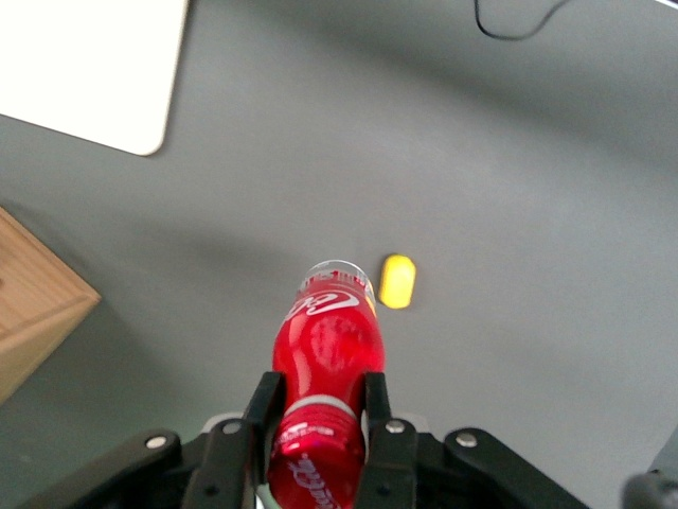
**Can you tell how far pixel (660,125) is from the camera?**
56.9 cm

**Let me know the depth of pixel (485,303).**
63.6 cm

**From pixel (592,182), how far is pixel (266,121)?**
48.0 cm

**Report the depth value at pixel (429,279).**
62.8 cm

